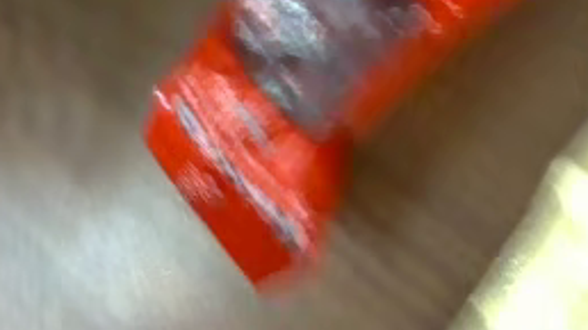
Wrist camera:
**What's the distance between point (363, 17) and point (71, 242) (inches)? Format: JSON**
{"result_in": 9.3}

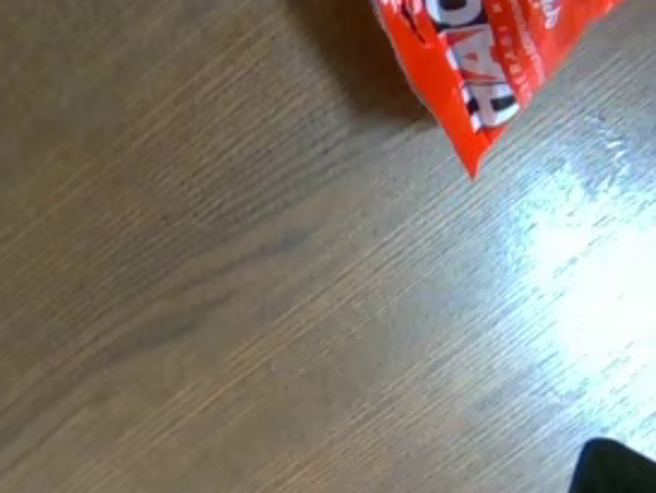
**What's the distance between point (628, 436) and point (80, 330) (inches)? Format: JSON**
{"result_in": 8.9}

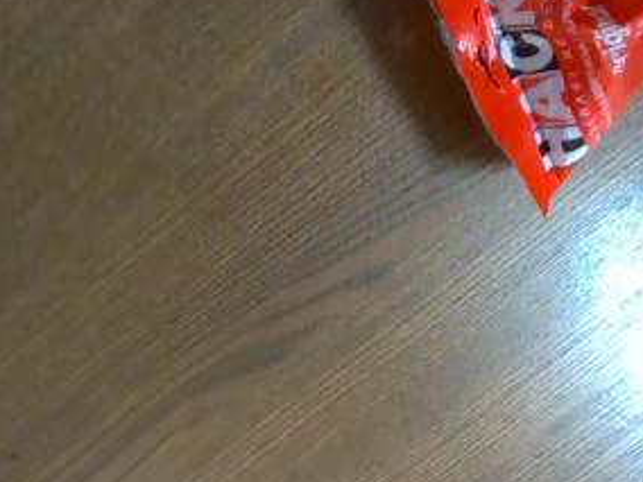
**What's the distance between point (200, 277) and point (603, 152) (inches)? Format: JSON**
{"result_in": 6.5}

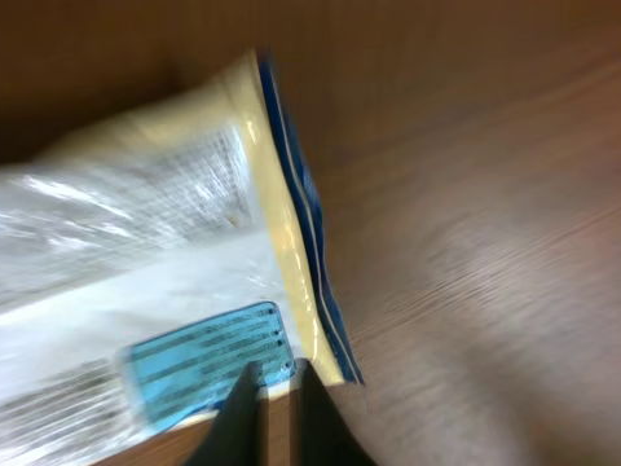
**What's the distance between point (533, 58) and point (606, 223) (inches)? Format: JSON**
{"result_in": 4.0}

